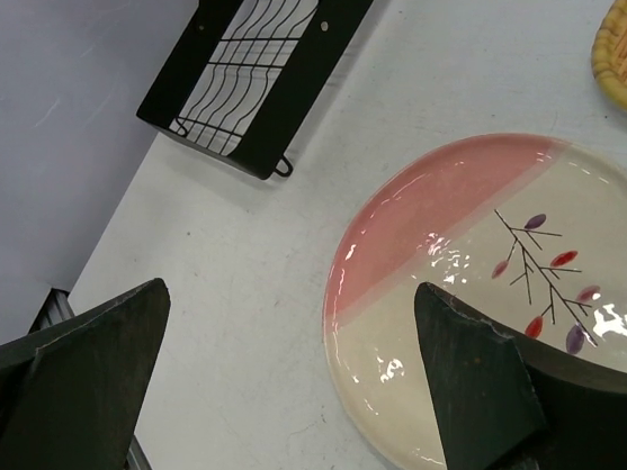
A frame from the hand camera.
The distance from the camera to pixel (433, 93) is 0.369 meters.
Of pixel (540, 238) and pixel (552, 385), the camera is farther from pixel (540, 238).
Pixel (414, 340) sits 0.275 meters from the camera.
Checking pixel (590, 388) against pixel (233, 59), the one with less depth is pixel (590, 388).
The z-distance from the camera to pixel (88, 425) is 0.095 meters.
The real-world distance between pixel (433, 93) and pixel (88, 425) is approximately 0.350 meters.
